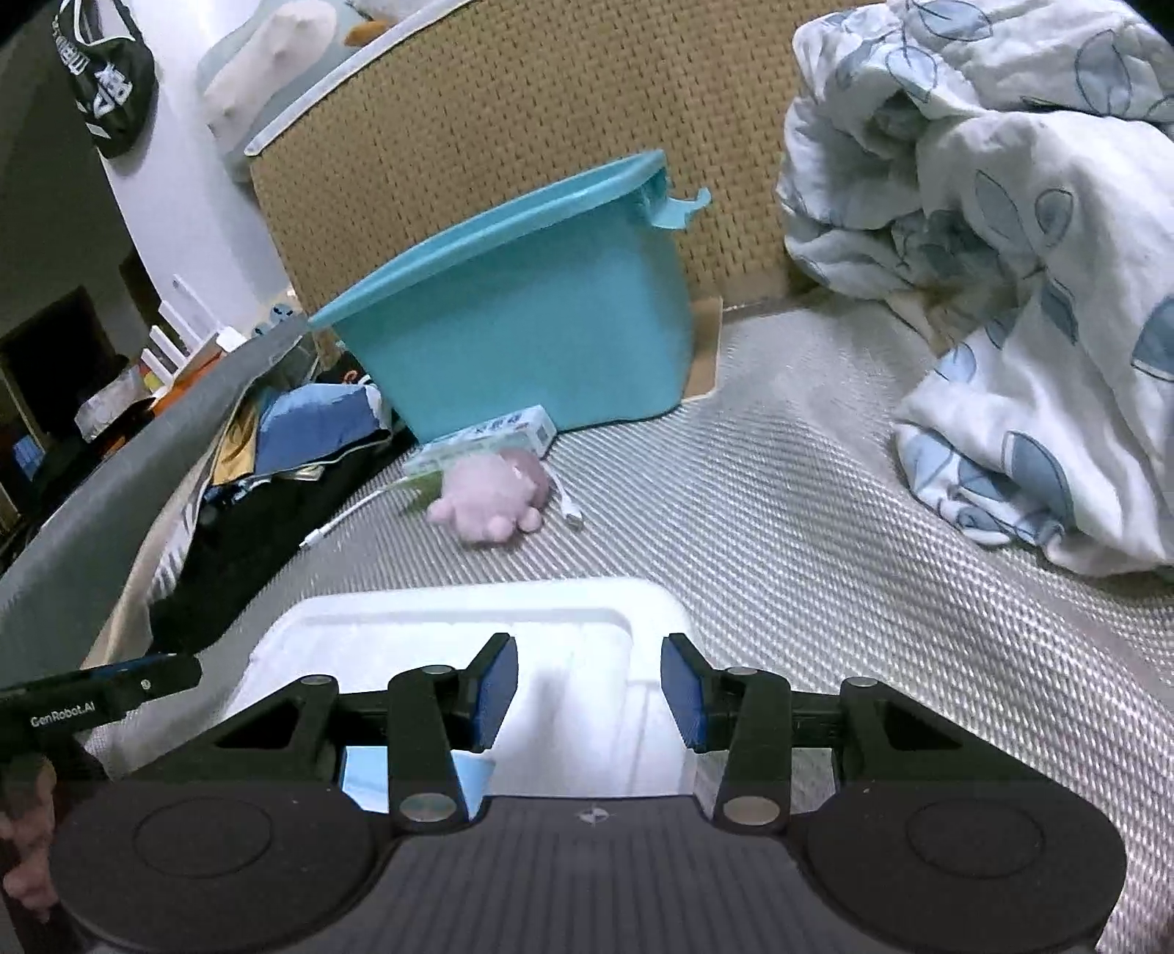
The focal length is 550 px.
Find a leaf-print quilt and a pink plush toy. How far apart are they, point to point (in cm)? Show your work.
Leaf-print quilt: at (980, 157), depth ≈ 13.9 cm
Pink plush toy: at (495, 494), depth ≈ 28.2 cm
Difference across the image ≈ 24.5 cm
Depth difference = 28.2 − 13.9 = 14.3 cm
Straight-line distance = √(difference across the image² + depth difference²) = √(24.5² + 14.3²) = 28.4 cm
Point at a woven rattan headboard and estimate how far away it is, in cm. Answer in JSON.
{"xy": [507, 97], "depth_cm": 42.4}
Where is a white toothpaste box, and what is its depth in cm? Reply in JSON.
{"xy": [527, 428], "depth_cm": 34.7}
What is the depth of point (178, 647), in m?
0.34
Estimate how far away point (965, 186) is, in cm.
16.4
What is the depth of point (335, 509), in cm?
44.5
